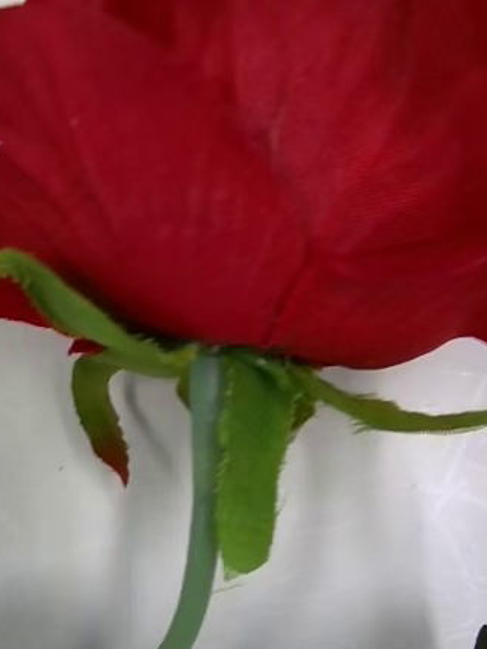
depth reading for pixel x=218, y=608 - 11.4 centimeters
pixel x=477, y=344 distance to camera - 11.9 centimeters
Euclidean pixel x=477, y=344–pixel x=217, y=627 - 7.5 centimeters
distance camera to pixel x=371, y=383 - 11.7 centimeters
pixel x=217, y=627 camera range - 11.4 centimeters
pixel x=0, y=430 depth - 11.2 centimeters
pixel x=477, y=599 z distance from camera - 11.8 centimeters
